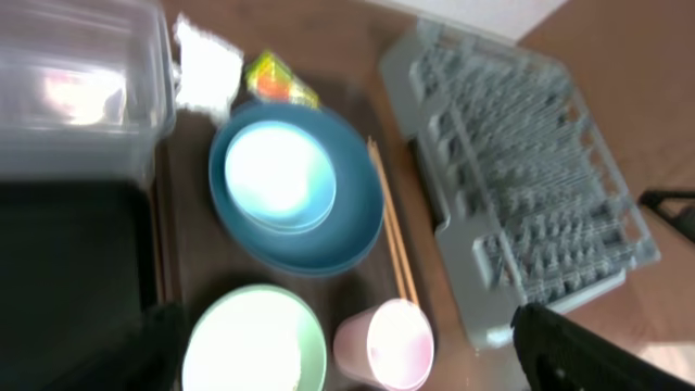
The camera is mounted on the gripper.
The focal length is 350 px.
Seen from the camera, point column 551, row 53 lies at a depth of 36.9 inches.
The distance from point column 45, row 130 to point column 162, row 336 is 8.8 inches.
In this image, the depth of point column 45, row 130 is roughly 8.8 inches.
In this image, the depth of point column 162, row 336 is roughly 3.2 inches.
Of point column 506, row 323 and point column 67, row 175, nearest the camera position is point column 67, row 175.
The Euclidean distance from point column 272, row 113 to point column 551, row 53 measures 34.5 inches.
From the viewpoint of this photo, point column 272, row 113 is 15.5 inches away.
